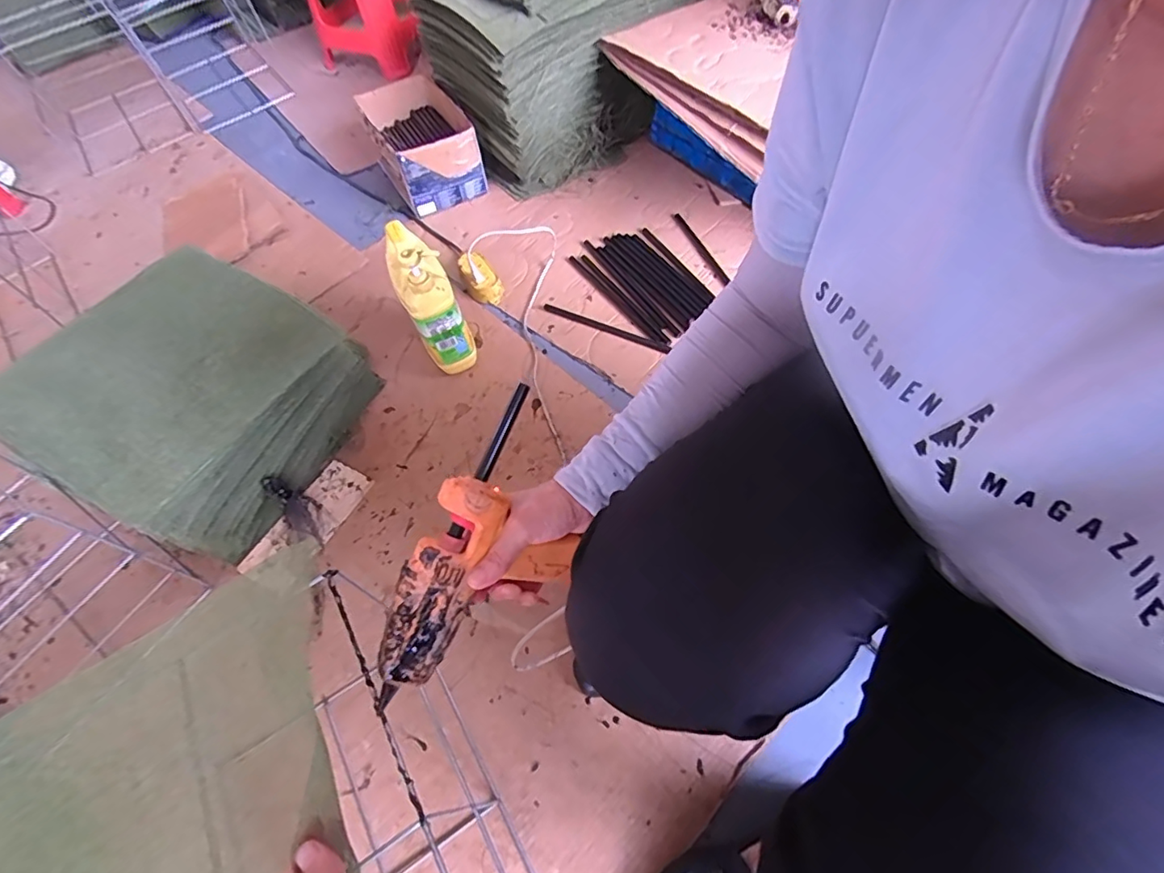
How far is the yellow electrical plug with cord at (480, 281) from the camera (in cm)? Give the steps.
Edge pixels: (463, 253), (497, 304)
Real size ≈ 11.4 cm
Apparent size = √((497 - 463)² + (304 - 253)²) = 61 px
Focal length ≈ 540 px
Depth = focal length · real size / apparent size = 540 · 11.4 / 61 = 100.9 cm
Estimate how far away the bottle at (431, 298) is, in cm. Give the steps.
Edge pixels: (393, 220), (461, 373)
Real size ≈ 26.1 cm
Apparent size = √((461 - 393)² + (373 - 220)²) = 167 px
Depth = focal length · real size / apparent size = 540 · 26.1 / 167 = 84.4 cm
